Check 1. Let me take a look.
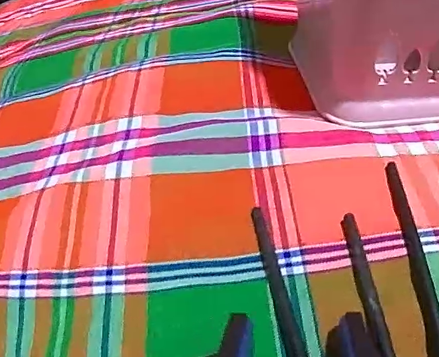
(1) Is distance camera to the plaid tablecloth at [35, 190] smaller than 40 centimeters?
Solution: Yes
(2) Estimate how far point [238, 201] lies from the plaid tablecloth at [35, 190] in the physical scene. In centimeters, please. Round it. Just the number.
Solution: 10
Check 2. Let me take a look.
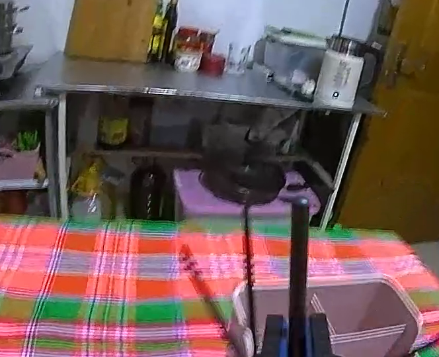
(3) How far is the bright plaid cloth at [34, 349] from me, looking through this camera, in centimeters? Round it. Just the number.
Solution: 36
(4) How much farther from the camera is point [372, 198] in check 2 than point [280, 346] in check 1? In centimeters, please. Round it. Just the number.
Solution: 161
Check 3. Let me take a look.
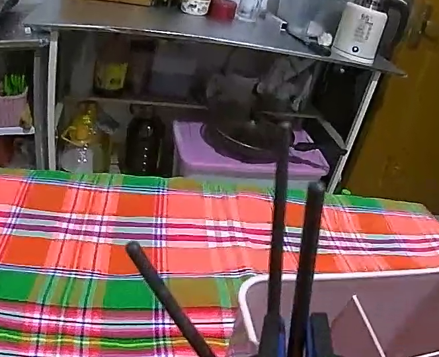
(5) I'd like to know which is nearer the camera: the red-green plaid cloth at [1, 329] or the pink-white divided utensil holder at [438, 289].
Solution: pink-white divided utensil holder
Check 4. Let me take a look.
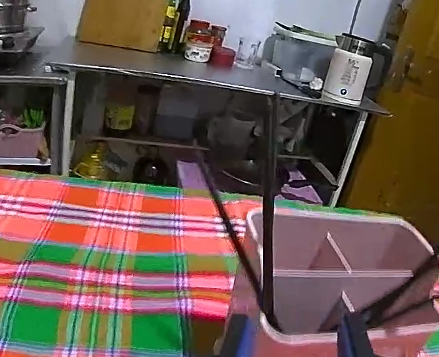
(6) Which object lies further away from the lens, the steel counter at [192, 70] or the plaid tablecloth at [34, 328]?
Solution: steel counter
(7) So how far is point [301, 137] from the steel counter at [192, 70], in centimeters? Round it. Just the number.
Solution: 66
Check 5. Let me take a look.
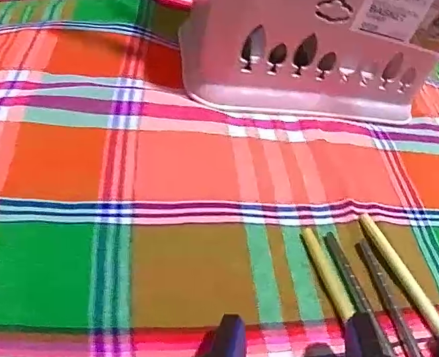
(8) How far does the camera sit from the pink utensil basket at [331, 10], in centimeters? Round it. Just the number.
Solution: 18
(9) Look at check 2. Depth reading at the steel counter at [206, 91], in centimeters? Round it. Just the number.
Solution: 127
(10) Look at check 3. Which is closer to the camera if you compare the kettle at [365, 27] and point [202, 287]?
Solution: point [202, 287]
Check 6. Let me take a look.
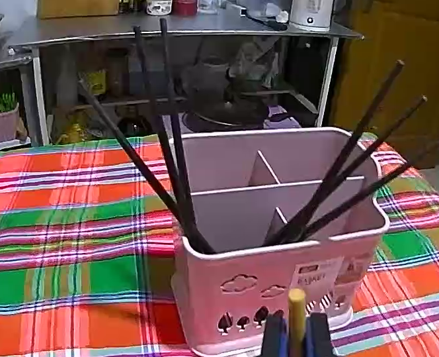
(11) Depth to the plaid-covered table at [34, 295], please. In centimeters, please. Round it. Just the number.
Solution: 33
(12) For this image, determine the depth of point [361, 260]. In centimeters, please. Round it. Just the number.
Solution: 28
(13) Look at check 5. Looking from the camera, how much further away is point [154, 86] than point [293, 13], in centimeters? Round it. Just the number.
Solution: 3
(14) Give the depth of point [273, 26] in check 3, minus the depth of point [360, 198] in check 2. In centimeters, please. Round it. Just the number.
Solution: -29
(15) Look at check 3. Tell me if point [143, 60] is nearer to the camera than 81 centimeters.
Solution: No
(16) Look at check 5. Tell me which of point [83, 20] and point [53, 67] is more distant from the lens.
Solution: point [83, 20]
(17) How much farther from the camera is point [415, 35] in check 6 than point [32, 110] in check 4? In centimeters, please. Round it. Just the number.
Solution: 38
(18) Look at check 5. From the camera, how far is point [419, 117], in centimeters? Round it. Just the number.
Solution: 25
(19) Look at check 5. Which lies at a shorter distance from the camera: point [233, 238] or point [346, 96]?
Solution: point [233, 238]
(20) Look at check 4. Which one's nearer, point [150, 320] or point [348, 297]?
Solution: point [348, 297]
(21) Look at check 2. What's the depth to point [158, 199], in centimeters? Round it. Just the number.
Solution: 173
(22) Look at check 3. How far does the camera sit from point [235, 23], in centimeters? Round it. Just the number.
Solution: 132
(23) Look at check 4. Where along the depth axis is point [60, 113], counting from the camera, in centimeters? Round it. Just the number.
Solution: 117
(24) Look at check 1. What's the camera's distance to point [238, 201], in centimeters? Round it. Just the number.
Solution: 16
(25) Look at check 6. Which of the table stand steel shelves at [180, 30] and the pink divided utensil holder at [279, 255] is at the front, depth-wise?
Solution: pink divided utensil holder
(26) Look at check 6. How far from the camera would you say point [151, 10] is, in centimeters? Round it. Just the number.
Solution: 142
